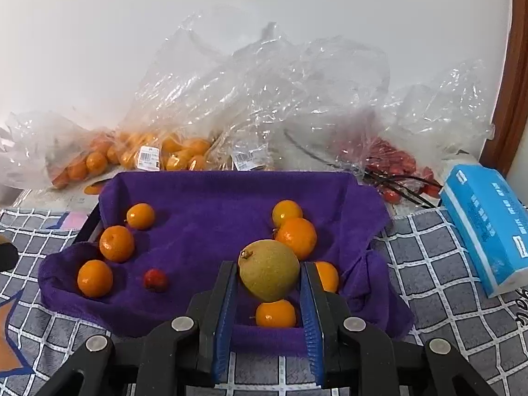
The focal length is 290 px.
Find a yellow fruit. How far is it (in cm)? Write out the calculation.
Pixel: (267, 264)
Endpoints: (246, 246), (290, 290)
Size in pixels = sqrt((290 - 246)**2 + (290 - 246)**2) = 62 px
Physical size ~ 2.5 cm
Distance from the camera = focal length * physical size / size in pixels = 290 * 2.5 / 62 = 11.7 cm
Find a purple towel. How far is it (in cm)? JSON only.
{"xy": [207, 214], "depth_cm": 34.6}
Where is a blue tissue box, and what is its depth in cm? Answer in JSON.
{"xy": [508, 251], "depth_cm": 20.0}
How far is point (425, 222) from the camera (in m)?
0.306
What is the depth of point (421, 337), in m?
0.210
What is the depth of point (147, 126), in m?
0.409
